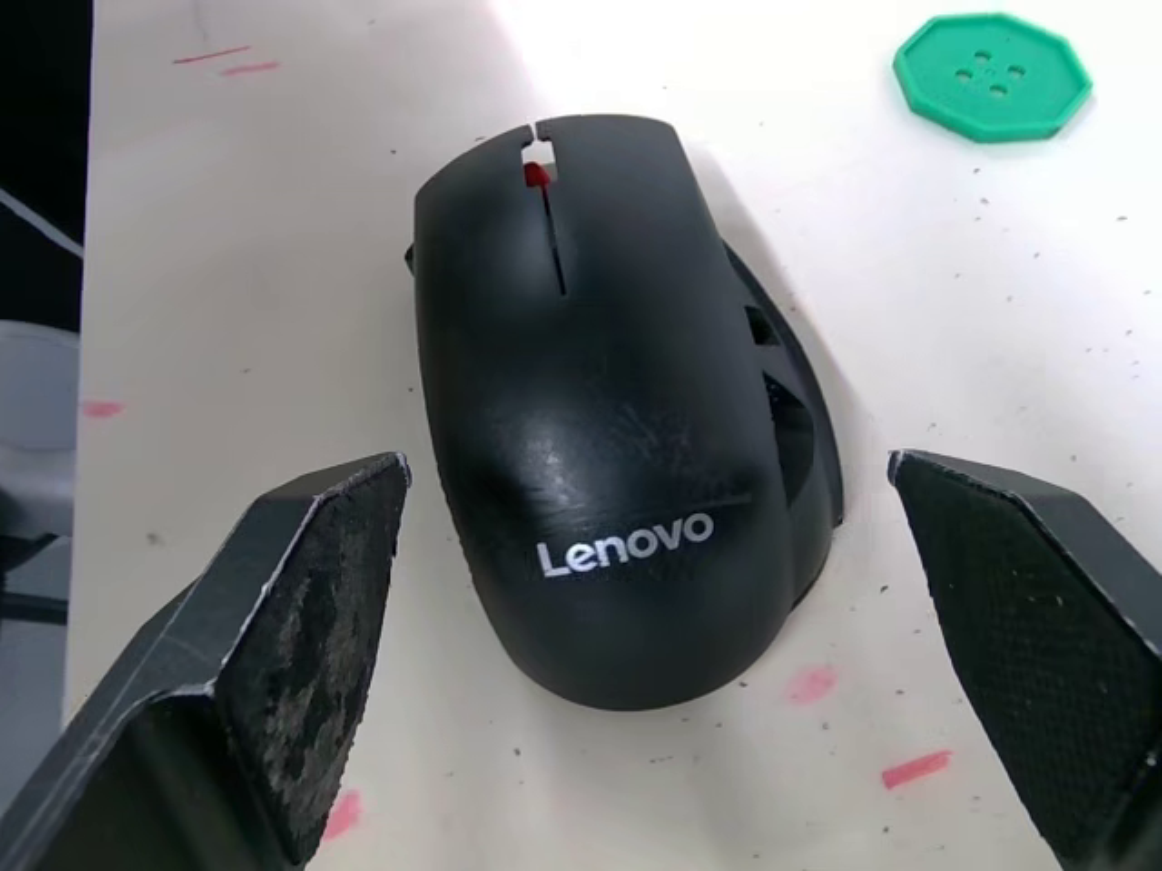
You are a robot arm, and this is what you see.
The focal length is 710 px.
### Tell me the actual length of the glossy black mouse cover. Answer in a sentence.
Judging from the image, the glossy black mouse cover is about 0.111 m long.

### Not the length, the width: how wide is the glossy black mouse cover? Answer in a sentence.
A gripper closing on the glossy black mouse cover needs an opening of about 0.070 m.

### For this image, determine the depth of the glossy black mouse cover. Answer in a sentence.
In this image, the depth of the glossy black mouse cover is roughly 0.109 m.

